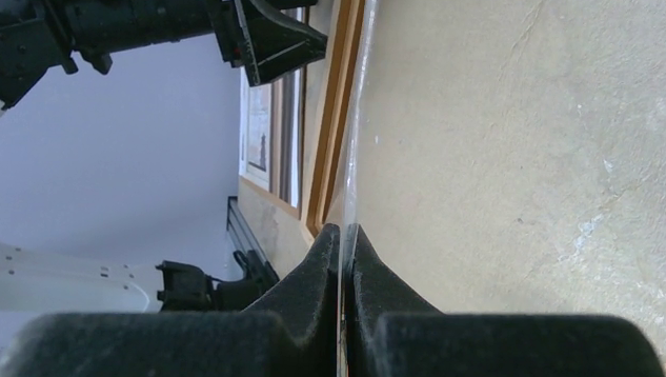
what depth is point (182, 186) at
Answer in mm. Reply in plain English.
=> Close to 832 millimeters.
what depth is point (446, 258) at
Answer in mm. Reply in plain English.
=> Close to 273 millimeters.
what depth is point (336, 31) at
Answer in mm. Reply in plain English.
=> Close to 376 millimeters.
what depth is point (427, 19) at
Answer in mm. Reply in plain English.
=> Close to 285 millimeters.
